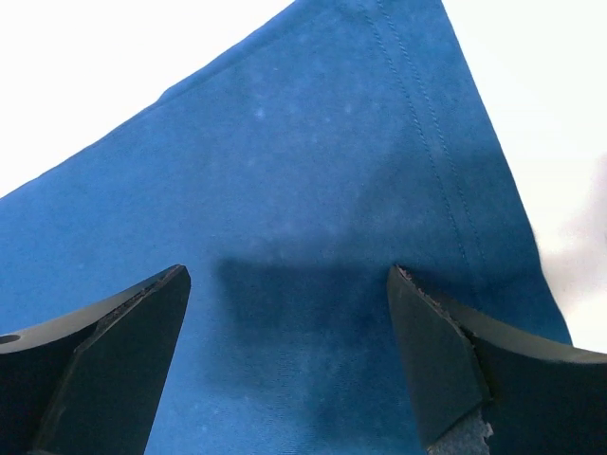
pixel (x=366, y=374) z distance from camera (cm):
15
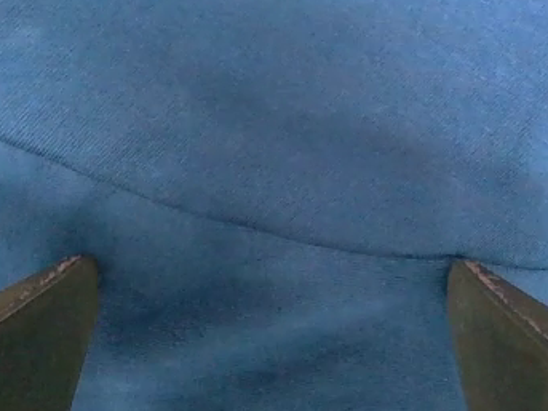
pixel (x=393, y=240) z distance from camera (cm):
15
